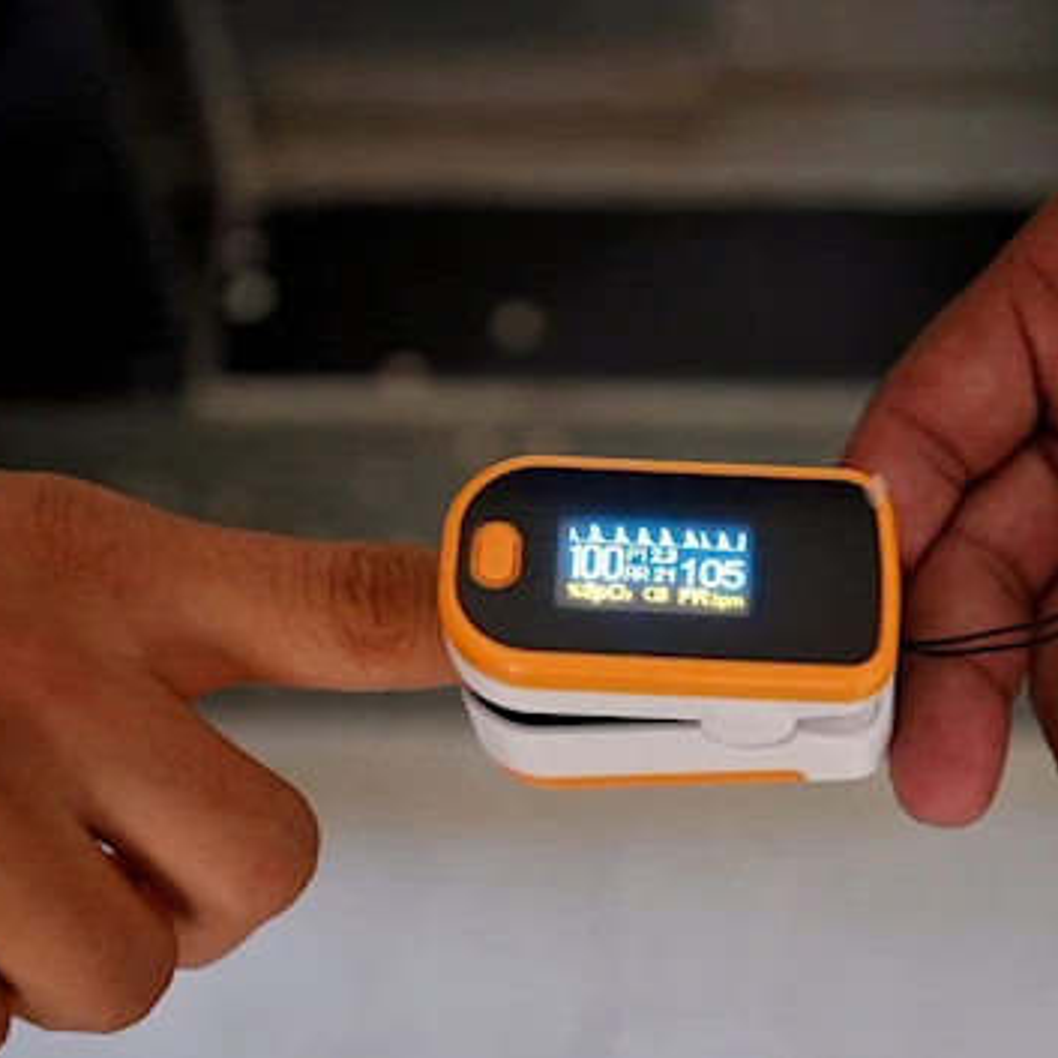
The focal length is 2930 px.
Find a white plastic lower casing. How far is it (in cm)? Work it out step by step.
Pixel: (678, 735)
Edge pixels: (475, 729), (888, 741)
Apparent span = sqrt((888 - 475)^2 + (741 - 729)^2) = 413 px
Physical span ≈ 5.5 cm
Distance from the camera = focal length * physical span / apparent span = 2930 * 5.5 / 413 = 39.0 cm
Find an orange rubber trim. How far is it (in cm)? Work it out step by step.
Pixel: (654, 666)
Edge pixels: (439, 600), (900, 624)
Apparent span = sqrt((900 - 439)^2 + (624 - 600)^2) = 462 px
Physical span ≈ 5.9 cm
Distance from the camera = focal length * physical span / apparent span = 2930 * 5.9 / 462 = 37.4 cm
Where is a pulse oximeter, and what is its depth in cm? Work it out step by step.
Pixel: (672, 618)
Edge pixels: (439, 600), (894, 636)
Apparent span = sqrt((894 - 439)^2 + (636 - 600)^2) = 456 px
Physical span ≈ 5.9 cm
Distance from the camera = focal length * physical span / apparent span = 2930 * 5.9 / 456 = 37.9 cm
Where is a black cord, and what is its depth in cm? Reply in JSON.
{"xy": [1032, 630], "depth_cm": 43.0}
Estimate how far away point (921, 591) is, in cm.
43.5
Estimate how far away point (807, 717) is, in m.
0.38
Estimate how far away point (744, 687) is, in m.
0.37
